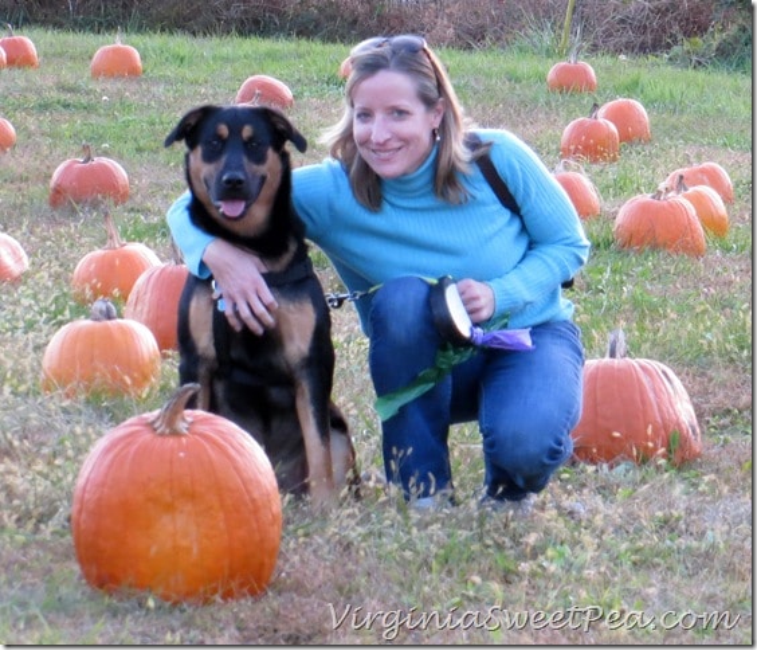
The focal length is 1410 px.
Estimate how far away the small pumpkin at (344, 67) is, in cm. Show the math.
Opposite edges: (350, 56), (342, 79)
True size ≈ 23.3 cm
Size in pixels = √((350 - 342)² + (79 - 56)²) = 24 px
Depth = focal length · true size / size in pixels = 1410 · 23.3 / 24 = 1368.9 cm
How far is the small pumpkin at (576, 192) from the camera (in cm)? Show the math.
Opposite edges: (561, 160), (597, 217)
True size ≈ 41.2 cm
Size in pixels = √((597 - 561)² + (217 - 160)²) = 67 px
Depth = focal length · true size / size in pixels = 1410 · 41.2 / 67 = 867.0 cm
